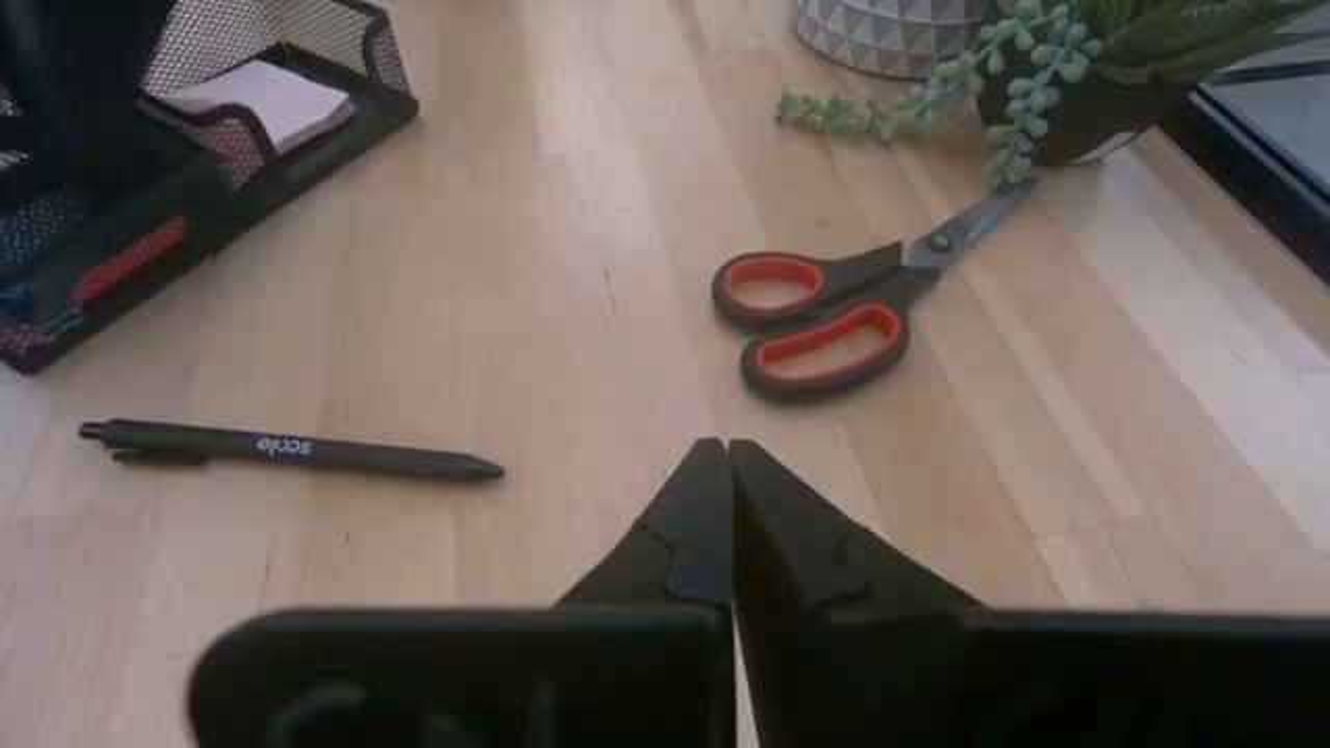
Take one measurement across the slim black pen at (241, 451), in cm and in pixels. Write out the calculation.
Real size ≈ 14.7 cm
Edge pixels: (81, 437), (503, 474)
Size in pixels = sqrt((503 - 81)^2 + (474 - 437)^2) = 424 px
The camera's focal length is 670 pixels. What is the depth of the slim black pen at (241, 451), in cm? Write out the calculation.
Depth = focal length * real size / size in pixels = 670 * 14.7 / 424 = 23.2 cm
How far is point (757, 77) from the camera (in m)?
0.39
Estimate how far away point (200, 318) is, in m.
0.27
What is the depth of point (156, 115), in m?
0.28
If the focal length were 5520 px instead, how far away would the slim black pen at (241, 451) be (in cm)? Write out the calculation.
Depth = focal length * real size / size in pixels = 5520 * 14.7 / 424 = 191.4 cm
